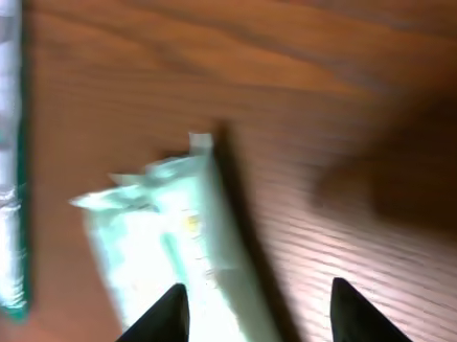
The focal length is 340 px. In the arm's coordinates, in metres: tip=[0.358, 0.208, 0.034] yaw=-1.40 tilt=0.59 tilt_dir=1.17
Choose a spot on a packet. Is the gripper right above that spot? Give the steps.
Packet: at (162, 229)
Where the gripper would land: (308, 264)
Error right in the picture ≈ -0.054 m
Error up in the picture ≈ 0.012 m
Picture right, in the arm's axes = (cos(yaw), sin(yaw)) = (cos(-1.40), sin(-1.40)) = (0.170, -0.985)
Picture up, in the arm's axes = (-sin(yaw), cos(yaw)) = (0.985, 0.170)
Move = error right * picture right + error up * picture up = -0.054 * (0.170, -0.985) + 0.012 * (0.985, 0.170) = (0.003, 0.055) m
New position = tip + move = (0.358, 0.208) + (0.003, 0.055) = (0.361, 0.263) m
Distance to move = sqrt(0.003^2 + 0.055^2) = 0.055 m
Lined up (within 0.02 m)? 0.055 >= 0.02, so no
